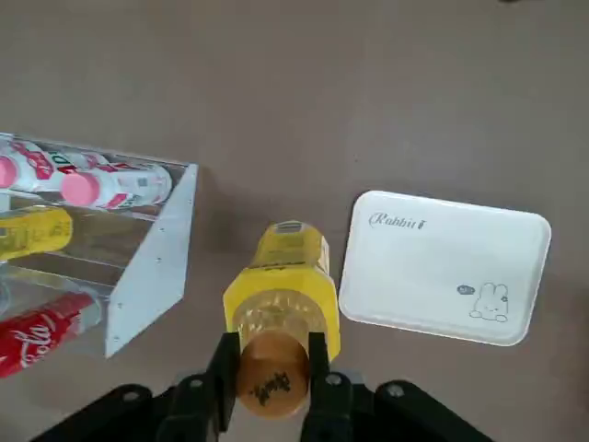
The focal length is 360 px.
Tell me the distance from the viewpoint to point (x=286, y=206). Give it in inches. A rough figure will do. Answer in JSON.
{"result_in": 23}
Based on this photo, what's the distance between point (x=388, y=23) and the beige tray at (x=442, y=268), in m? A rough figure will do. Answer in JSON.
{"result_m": 0.39}
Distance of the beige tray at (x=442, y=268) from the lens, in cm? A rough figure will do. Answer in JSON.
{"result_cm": 58}
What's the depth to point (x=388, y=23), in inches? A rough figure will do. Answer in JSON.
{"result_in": 21}
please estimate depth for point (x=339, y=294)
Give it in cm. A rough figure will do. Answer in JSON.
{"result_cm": 60}
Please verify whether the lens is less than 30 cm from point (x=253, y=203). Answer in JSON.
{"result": false}
